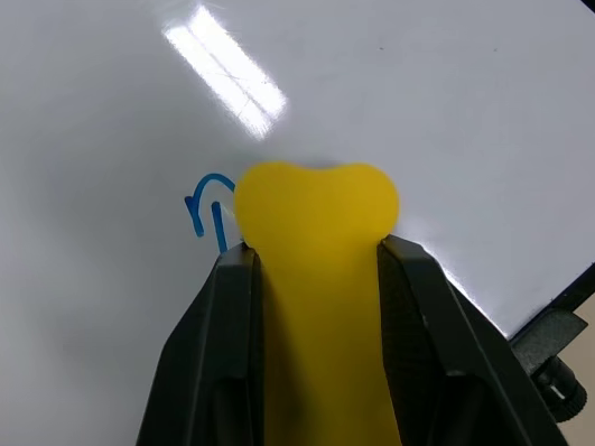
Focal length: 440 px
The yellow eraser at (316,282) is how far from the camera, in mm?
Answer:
91 millimetres
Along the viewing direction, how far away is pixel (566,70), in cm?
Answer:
11.6 centimetres
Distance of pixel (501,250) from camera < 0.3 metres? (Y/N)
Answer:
Y
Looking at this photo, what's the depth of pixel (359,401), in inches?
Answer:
3.5 inches
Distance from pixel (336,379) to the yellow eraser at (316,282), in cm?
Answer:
2.0 centimetres
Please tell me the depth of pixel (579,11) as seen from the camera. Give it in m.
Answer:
0.116 metres
